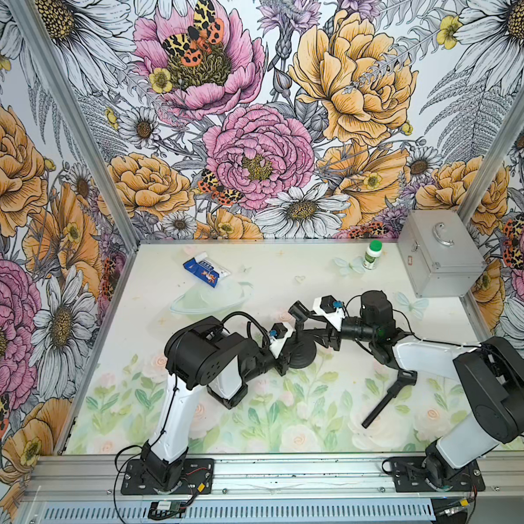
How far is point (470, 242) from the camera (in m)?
1.025
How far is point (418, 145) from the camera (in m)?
0.989
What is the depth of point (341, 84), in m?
0.861
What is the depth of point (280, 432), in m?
0.819
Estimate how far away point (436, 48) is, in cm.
80.0
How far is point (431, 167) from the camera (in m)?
1.043
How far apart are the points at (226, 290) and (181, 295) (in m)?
0.146
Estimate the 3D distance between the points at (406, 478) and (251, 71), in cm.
103.7
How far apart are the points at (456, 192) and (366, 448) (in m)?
0.855
